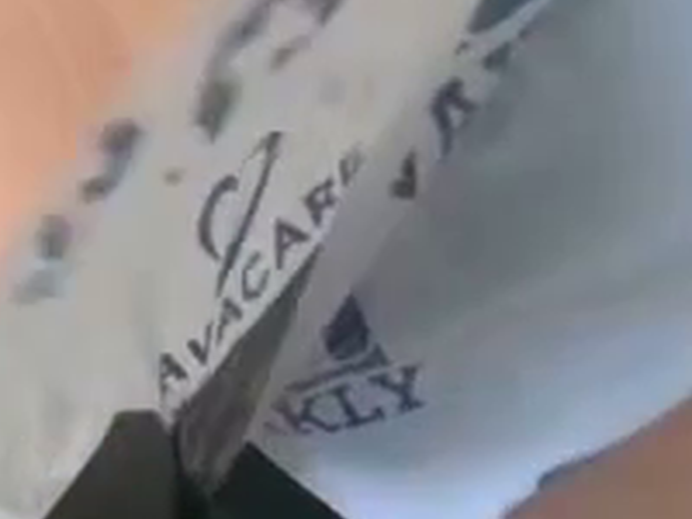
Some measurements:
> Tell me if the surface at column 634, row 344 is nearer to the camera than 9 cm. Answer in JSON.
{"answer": false}
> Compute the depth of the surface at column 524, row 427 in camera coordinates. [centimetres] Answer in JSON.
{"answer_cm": 15.8}
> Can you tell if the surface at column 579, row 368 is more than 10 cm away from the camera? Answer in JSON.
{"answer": true}
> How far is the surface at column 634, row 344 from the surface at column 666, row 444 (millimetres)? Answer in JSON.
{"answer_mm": 14}
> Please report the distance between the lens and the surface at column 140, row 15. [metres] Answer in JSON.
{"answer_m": 0.241}
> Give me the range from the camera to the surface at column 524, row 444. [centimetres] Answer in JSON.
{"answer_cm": 16.0}
